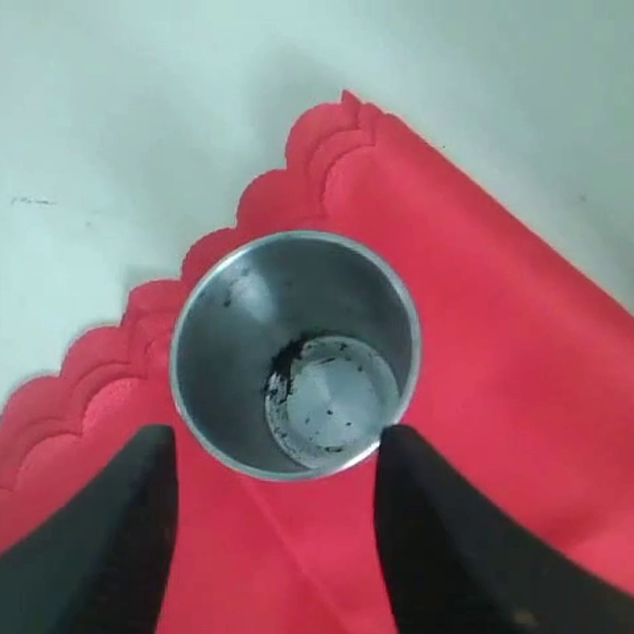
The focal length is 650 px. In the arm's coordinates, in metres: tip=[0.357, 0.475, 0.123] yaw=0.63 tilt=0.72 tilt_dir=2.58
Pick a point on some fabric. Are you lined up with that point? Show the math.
Fabric: at (559, 406)
Spot straight below the gripper: (343, 482)
Offset right in the picture: about 0.065 m
Offset up in the picture: about 0.028 m
Picture right, in the arm's axes = (cos(yaw), sin(yaw)) = (cos(0.63), sin(0.63)) = (0.808, 0.589)
Picture up, in the arm's axes = (-sin(yaw), cos(yaw)) = (-0.589, 0.808)
Move = offset right * picture right + offset up * picture up = 0.065 * (0.808, 0.589) + 0.028 * (-0.589, 0.808) = (0.036, 0.061) m
New position = tip + move = (0.357, 0.475) + (0.036, 0.061) = (0.393, 0.536) m
Length of the move = sqrt(0.036^2 + 0.061^2) = 0.071 m
Lined up (within 0.02 m)? 0.071 >= 0.02, so no
